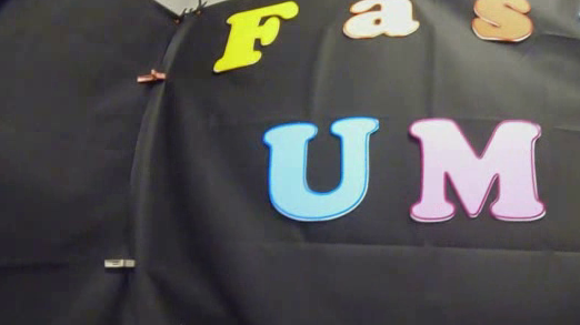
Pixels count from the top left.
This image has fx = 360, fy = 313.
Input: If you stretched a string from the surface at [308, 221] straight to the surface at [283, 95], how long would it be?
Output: 446 millimeters
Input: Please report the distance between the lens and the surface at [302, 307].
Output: 929 millimeters
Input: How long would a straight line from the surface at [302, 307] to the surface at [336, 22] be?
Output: 1024 millimeters
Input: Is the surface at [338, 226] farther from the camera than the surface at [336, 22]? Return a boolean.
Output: false
